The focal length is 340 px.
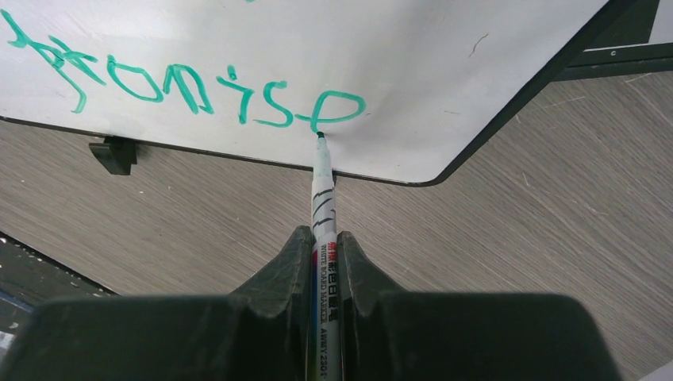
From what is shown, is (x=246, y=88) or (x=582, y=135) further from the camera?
(x=582, y=135)

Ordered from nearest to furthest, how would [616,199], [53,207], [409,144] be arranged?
[409,144]
[616,199]
[53,207]

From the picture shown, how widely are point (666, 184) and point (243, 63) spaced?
301mm

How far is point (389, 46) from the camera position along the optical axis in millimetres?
110

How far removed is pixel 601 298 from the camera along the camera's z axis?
0.940 ft

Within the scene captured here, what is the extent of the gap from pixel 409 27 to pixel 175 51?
0.286ft

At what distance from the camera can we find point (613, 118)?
0.228 metres

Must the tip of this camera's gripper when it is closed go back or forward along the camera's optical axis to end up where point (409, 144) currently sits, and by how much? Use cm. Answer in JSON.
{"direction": "forward", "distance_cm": 2.2}

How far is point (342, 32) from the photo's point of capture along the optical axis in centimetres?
10.7

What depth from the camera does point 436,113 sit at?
0.142m

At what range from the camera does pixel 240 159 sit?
0.229m

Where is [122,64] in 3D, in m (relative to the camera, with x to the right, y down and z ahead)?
(-0.088, -0.055, 0.142)

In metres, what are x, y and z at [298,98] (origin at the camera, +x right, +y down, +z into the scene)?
(-0.014, -0.042, 0.147)

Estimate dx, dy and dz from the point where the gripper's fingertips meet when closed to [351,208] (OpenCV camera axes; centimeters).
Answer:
(1.8, -0.8, 11.2)

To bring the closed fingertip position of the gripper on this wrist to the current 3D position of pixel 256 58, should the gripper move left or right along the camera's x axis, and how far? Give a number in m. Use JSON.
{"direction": "left", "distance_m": 0.025}

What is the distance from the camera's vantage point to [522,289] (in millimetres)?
286

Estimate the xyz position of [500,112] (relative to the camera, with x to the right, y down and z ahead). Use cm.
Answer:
(6.6, -3.3, 13.4)

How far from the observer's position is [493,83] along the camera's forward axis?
0.392ft

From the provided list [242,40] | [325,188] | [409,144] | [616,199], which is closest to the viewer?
[242,40]

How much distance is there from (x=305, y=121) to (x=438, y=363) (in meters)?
0.145

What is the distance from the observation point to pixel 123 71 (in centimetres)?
14.7

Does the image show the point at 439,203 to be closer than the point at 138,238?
Yes

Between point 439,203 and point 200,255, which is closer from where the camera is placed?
point 439,203

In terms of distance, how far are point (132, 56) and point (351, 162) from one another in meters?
0.118

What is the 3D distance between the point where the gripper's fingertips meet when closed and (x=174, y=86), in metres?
0.095

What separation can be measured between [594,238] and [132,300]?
322 millimetres

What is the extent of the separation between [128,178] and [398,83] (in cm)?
22.4
